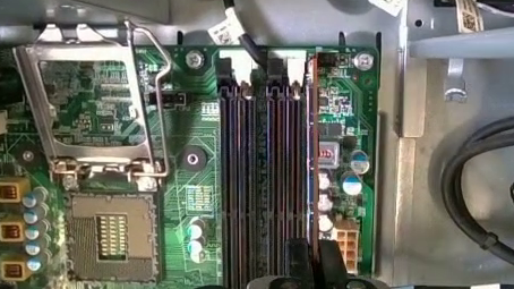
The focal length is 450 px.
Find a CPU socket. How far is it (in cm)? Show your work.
Pixel: (106, 229)
Edge pixels: (68, 238), (156, 238)
Apparent size = 156 − 68 = 88 px
Physical size ≈ 4.1 cm
Depth = focal length × physical size ÷ apparent size = 450 × 4.1 ÷ 88 = 21.0 cm
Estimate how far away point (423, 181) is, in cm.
21.0
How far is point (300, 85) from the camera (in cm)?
18.2
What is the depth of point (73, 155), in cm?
19.3
